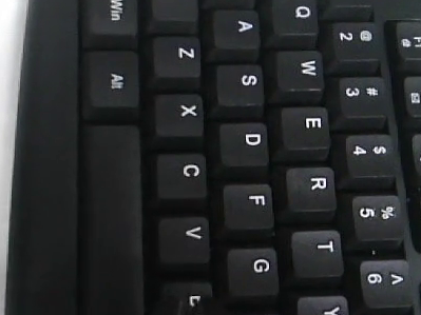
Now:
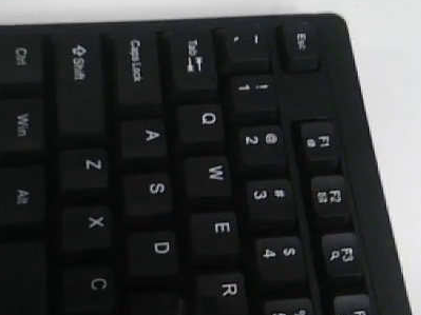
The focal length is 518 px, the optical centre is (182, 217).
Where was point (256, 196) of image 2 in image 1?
[349, 93]
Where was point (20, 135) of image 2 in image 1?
[114, 19]
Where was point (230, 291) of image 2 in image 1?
[320, 185]
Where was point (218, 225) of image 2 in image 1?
[309, 121]
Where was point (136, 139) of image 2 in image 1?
[229, 29]
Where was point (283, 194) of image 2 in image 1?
[375, 92]
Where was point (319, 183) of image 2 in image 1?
[411, 83]
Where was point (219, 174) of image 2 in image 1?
[312, 69]
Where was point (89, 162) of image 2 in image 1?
[182, 50]
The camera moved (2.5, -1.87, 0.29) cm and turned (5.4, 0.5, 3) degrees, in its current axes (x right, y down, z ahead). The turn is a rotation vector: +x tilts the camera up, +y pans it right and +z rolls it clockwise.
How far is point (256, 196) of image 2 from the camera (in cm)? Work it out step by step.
Match in image 1: (349, 93)
Lens distortion: small
With the camera's turn undone = (349, 93) rotated by (-5.4, -0.5, -3) degrees = (336, 136)
Shift in x = 336 - 256 = 80 px
Pixels from centre = 336 - 182 = 154 px
Depth = (focal length * move right - pixels from centre * move ahead) / shift = (518 * 2.5 - 154 * 0.29) / 80 = (1295 - 44.66) / 80 = 1250.34 / 80 = 15.6 cm
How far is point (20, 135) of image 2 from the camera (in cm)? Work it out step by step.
Match in image 1: (114, 19)
Lens distortion: small
With the camera's turn undone = (114, 19) rotated by (-5.4, -0.5, -3) degrees = (103, 77)
Shift in x = 103 - 20 = 83 px
Pixels from centre = 103 - 182 = -79 px
Depth = (focal length * move right - pixels from centre * move ahead) / shift = (518 * 2.5 - (-79) * 0.29) / 83 = (1295 - (-22.91)) / 83 = 1317.91 / 83 = 15.9 cm
